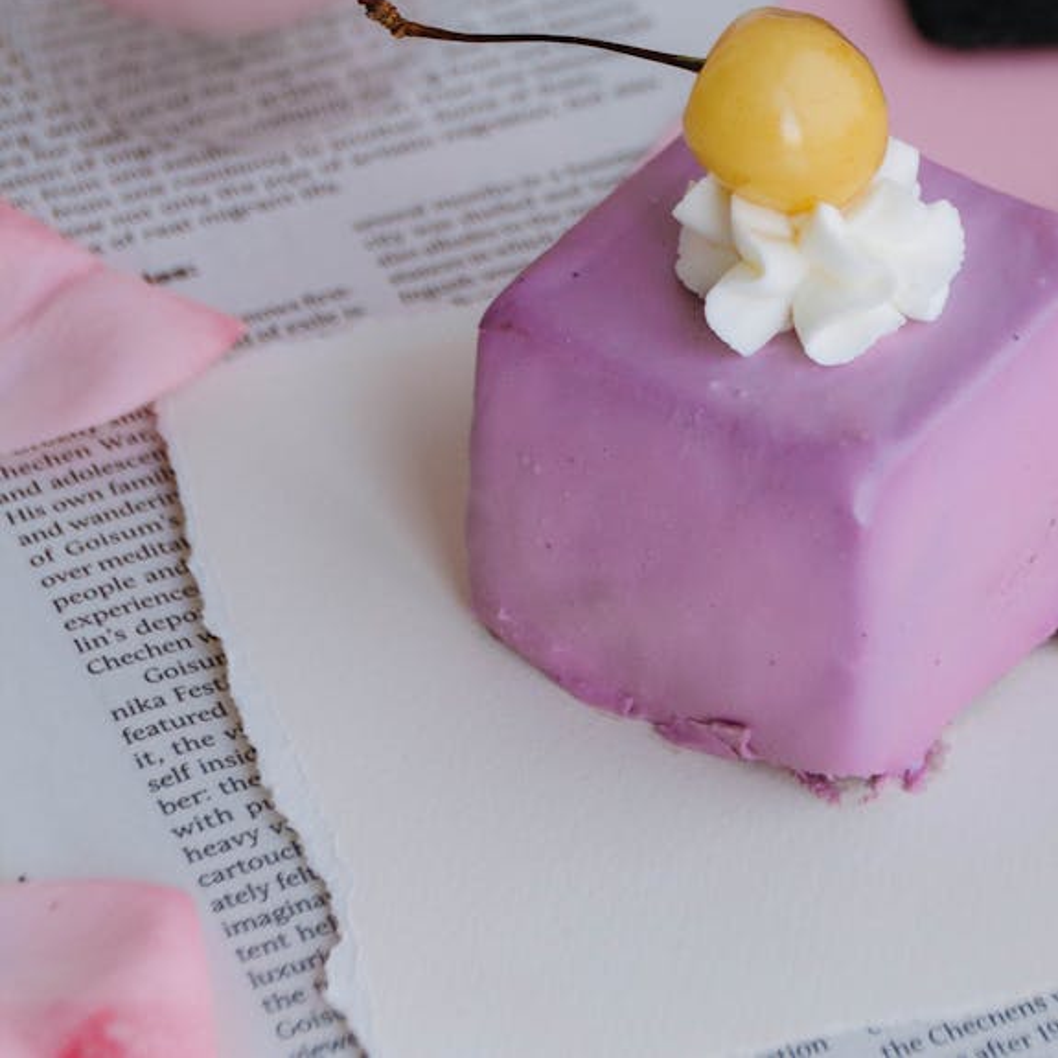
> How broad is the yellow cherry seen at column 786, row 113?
Probably around 2.1 cm.
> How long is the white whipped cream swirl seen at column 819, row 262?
About 2.9 cm.
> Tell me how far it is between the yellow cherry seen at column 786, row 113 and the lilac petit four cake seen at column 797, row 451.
About 3.4 cm, straight-line.
